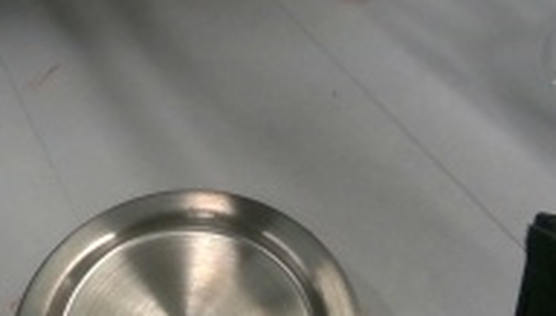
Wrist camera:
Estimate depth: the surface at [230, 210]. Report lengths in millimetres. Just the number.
142
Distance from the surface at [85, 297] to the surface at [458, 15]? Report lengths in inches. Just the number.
6.0
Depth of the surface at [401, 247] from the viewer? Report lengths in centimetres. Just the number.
16.1
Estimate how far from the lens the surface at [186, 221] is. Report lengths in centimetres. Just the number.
14.1
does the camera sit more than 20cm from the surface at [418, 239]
no
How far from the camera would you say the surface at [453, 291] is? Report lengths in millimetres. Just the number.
153
